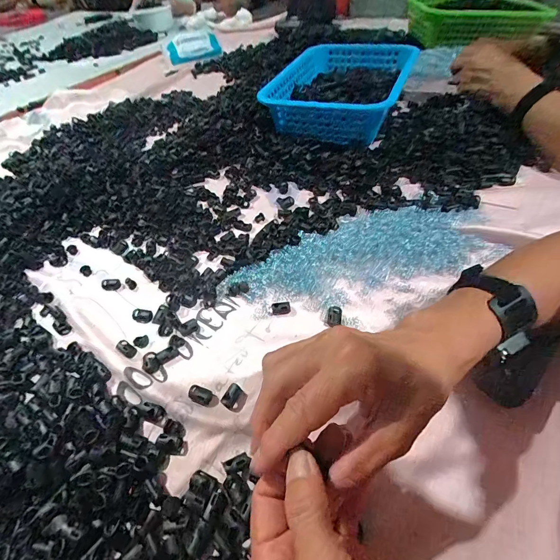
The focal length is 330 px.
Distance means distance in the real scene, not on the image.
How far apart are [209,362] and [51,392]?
0.459 ft

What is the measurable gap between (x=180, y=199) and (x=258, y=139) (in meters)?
0.18

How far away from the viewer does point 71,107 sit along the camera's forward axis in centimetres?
76.7

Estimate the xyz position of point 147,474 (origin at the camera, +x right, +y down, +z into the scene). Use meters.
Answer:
(-0.102, 0.150, 0.257)

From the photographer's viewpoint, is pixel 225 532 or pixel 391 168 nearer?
pixel 225 532

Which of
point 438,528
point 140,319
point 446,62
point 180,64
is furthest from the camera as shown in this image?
point 180,64

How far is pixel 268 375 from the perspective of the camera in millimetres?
218

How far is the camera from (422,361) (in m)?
0.21

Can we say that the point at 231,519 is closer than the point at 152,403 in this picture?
Yes

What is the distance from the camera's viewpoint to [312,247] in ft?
1.32

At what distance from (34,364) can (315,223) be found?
34.5cm

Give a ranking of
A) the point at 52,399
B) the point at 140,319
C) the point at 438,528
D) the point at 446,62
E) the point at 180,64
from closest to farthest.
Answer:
1. the point at 438,528
2. the point at 52,399
3. the point at 140,319
4. the point at 446,62
5. the point at 180,64

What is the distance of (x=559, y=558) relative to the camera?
21.1cm

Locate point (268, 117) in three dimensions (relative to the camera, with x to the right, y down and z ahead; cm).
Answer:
(-1.9, -27.6, 56.7)

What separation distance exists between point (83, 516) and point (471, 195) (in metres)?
0.52

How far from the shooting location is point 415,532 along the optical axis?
0.23 m

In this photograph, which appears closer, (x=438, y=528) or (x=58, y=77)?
(x=438, y=528)

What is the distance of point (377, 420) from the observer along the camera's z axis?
0.651ft

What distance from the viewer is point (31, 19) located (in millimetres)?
1603

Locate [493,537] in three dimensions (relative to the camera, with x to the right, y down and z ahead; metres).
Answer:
(0.142, 0.171, 0.221)

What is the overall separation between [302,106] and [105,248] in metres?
0.35

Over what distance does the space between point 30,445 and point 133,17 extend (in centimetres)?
139.4

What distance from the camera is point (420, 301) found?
35.2 cm
